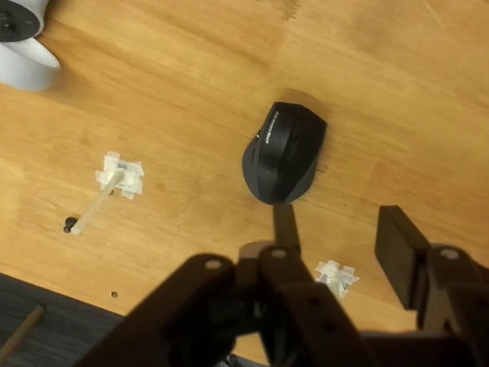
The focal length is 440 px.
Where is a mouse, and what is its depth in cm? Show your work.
Pixel: (280, 156)
Edges: (258, 199), (312, 112)
Apparent size = sqrt((312 - 258)**2 + (199 - 112)**2) = 102 px
True size ~ 9.6 cm
Depth = focal length * true size / apparent size = 440 * 9.6 / 102 = 41.4 cm
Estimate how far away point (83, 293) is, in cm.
51.4
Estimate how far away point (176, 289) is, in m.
0.108
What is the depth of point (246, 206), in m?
0.457
